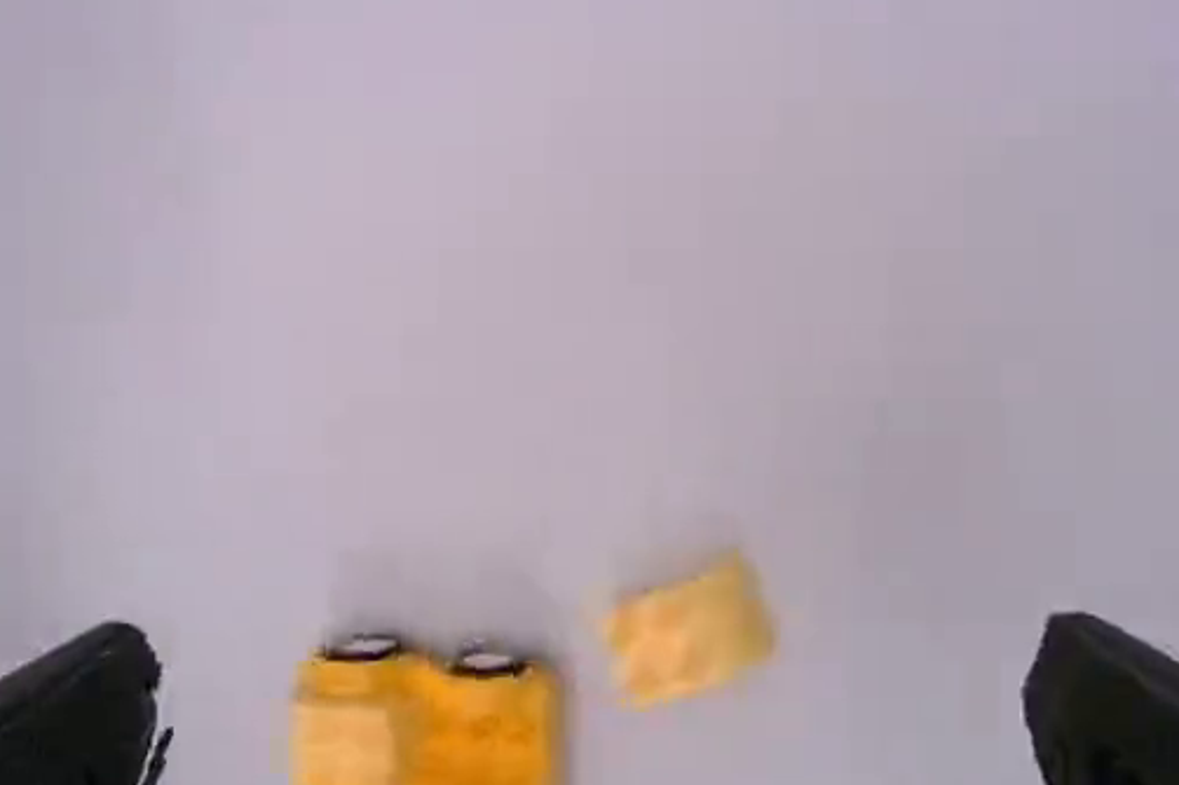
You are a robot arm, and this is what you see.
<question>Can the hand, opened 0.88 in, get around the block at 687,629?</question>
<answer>no</answer>
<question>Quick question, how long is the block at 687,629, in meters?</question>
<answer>0.053 m</answer>
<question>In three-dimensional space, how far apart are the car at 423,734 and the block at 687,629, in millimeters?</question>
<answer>96 mm</answer>
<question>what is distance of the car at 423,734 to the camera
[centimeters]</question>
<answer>30.3 cm</answer>
